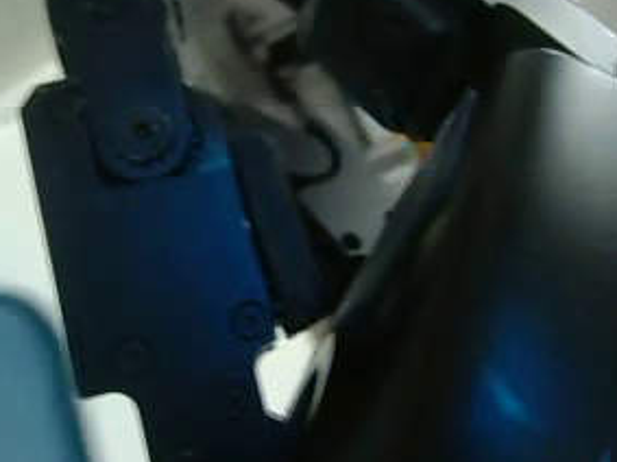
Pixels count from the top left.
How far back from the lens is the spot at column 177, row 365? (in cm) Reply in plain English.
The camera is 7.3 cm from the spot at column 177, row 365.
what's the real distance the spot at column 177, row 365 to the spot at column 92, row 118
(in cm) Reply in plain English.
Estimated: 3.0 cm.
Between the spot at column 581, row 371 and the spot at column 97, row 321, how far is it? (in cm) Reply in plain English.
About 5.0 cm apart.
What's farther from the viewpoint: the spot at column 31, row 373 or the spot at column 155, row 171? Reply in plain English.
The spot at column 31, row 373 sits farther back.
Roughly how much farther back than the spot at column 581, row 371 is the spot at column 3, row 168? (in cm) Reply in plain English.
The spot at column 3, row 168 is farther by 29.7 cm.
